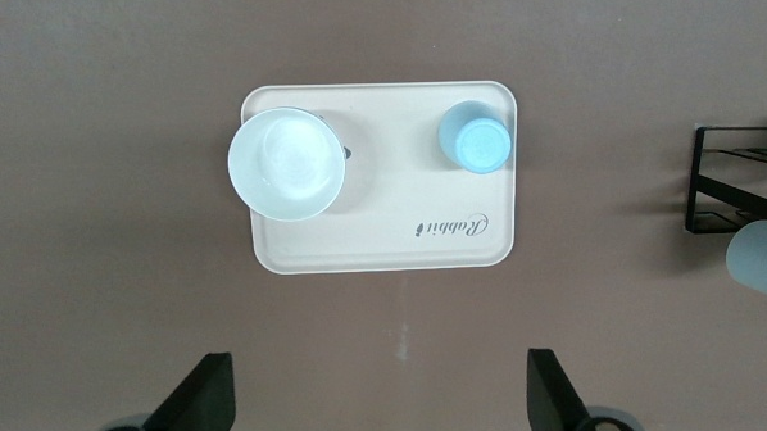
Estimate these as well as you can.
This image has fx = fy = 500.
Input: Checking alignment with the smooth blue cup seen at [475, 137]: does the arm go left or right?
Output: right
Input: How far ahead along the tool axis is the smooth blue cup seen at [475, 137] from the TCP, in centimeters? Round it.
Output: 32 cm
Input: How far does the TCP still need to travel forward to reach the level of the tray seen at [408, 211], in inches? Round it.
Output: 17 in
